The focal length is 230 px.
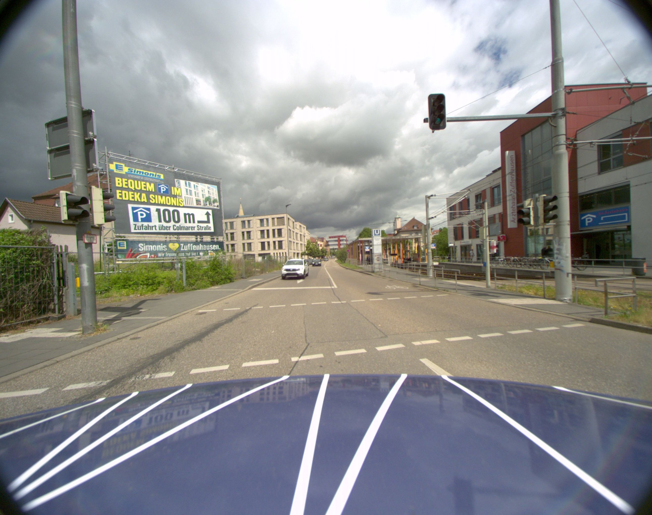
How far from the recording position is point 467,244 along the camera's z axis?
1521 inches

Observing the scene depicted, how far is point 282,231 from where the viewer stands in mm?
65121

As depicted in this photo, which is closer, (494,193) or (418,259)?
(494,193)

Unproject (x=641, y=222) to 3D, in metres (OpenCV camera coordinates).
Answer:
(23.17, -2.73, 16.89)

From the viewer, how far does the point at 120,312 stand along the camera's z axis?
7.60 m

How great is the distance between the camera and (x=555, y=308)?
268 inches

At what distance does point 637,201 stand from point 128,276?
3391cm

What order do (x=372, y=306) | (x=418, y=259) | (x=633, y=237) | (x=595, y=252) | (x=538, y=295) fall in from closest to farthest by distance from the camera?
(x=372, y=306) < (x=538, y=295) < (x=633, y=237) < (x=595, y=252) < (x=418, y=259)

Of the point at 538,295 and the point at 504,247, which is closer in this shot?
the point at 538,295

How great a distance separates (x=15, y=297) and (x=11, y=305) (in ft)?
0.66

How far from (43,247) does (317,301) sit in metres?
7.84

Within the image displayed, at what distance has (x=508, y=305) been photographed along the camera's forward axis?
7.21 m

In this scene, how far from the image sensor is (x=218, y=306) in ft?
27.6

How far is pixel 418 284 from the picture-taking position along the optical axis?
12971mm

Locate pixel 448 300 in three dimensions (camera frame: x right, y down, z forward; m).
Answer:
(4.46, 1.51, 8.45)

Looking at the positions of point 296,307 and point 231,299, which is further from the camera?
point 231,299

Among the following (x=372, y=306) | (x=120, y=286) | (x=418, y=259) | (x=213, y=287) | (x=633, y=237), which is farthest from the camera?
(x=418, y=259)

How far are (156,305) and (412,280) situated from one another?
564 inches

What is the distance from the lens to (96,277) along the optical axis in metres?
12.1

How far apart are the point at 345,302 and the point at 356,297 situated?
981 millimetres

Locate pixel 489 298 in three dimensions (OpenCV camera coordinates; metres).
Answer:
(5.98, 1.43, 8.47)

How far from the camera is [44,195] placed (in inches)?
1167

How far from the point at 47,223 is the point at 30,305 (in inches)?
755
